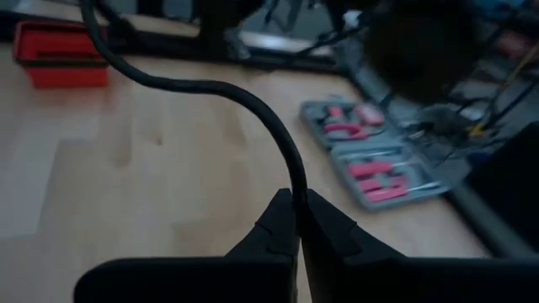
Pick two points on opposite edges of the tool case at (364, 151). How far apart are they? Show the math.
Physical span ~ 26.6 cm
Edges: (319, 101), (410, 202)
Apparent span = sqrt((410 - 319)**2 + (202 - 101)**2) = 136 px
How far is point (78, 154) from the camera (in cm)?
35.1
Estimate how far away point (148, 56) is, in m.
0.55
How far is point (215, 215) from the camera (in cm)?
34.8
